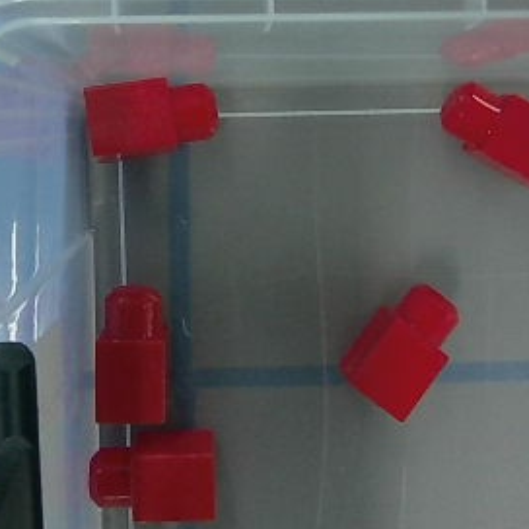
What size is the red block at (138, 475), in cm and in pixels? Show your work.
Real size ≈ 5.5 cm
Opposite edges: (90, 475), (214, 475)
Apparent size = 214 − 90 = 124 px
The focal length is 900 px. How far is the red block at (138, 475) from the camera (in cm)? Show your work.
Depth = focal length × real size ÷ apparent size = 900 × 5.5 ÷ 124 = 39.9 cm
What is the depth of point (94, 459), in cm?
40.1
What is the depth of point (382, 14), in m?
0.255
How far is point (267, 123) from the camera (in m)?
0.423
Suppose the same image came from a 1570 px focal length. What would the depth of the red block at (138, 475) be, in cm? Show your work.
Depth = focal length × real size ÷ apparent size = 1570 × 5.5 ÷ 124 = 69.6 cm
